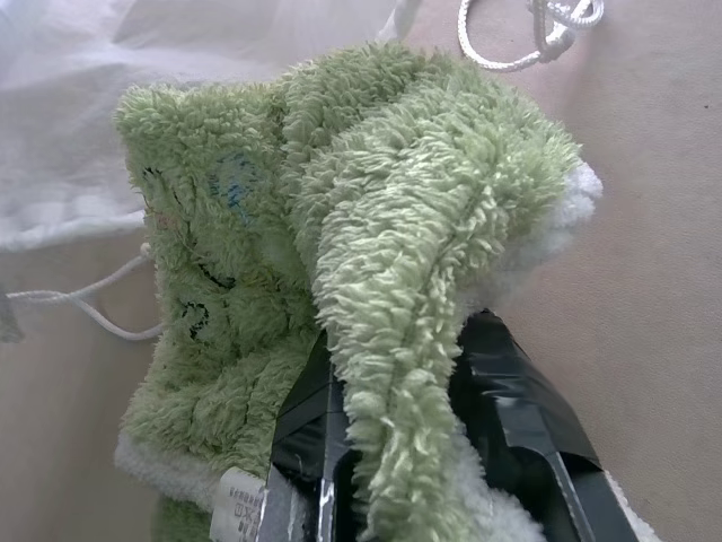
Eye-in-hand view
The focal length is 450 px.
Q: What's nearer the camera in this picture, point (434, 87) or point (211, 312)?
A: Point (434, 87).
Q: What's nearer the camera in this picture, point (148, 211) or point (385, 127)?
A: Point (385, 127).
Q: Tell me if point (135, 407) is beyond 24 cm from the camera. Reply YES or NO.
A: NO.
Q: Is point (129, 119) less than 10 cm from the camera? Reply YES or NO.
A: YES.
